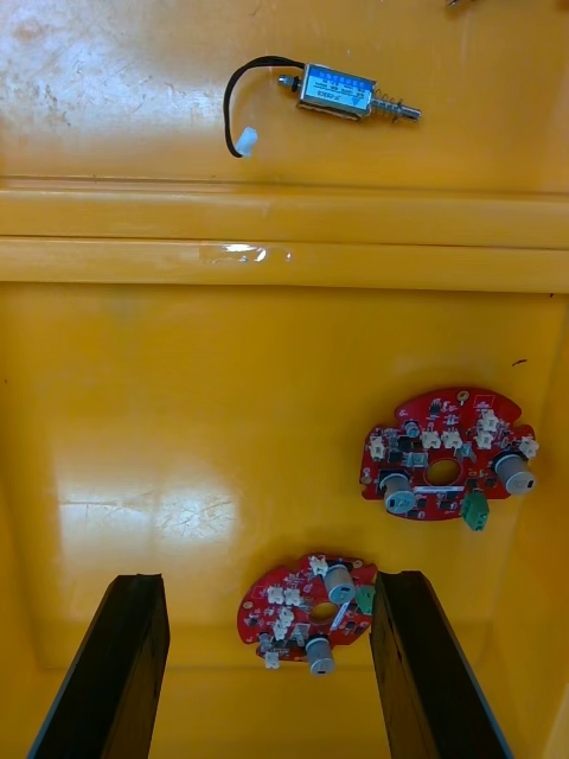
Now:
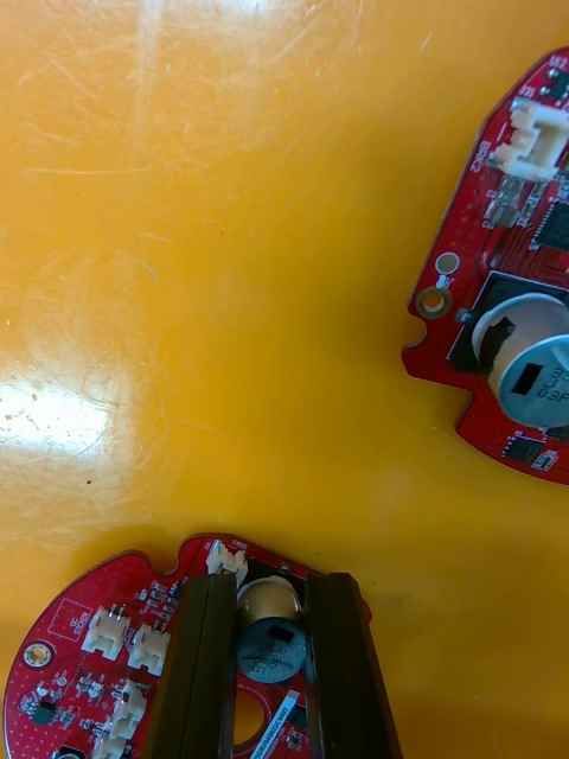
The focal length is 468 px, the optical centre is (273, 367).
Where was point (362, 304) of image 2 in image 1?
[345, 480]
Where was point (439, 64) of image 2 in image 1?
[351, 419]
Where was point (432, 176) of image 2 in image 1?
[357, 444]
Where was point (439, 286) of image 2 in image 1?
[366, 476]
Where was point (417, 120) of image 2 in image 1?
[349, 432]
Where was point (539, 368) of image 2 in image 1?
[394, 500]
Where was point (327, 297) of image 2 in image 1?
[334, 480]
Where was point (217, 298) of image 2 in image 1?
[299, 487]
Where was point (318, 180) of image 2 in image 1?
[324, 451]
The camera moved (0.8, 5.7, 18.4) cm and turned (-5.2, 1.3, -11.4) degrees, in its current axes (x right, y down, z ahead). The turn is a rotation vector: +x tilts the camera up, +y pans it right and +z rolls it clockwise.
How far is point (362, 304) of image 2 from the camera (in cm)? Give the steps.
In image 1: (345, 480)
Lens distortion: small
Corrected for the turn = (345, 480) rotated by (5.2, -1.3, 11.4) degrees = (314, 447)
Shift in y = 447 - 304 = 143 px
Pixels from centre = 447 - 367 = 80 px
Depth = (focal length * move down - pixels from centre * move ahead) / shift = (468 * 5.7 - 80 * 18.4) / 143 = (2667.6 - 1472) / 143 = 1195.6 / 143 = 8.4 cm
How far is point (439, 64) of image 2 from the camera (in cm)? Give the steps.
In image 1: (351, 419)
Lens distortion: small
Corrected for the turn = (351, 419) rotated by (5.2, -1.3, 11.4) degrees = (332, 390)
Shift in y = 390 - 64 = 326 px
Pixels from centre = 390 - 367 = 23 px
Depth = (focal length * move down - pixels from centre * move ahead) / shift = (468 * 5.7 - 23 * 18.4) / 326 = (2667.6 - 423.2) / 326 = 2244.4 / 326 = 6.9 cm
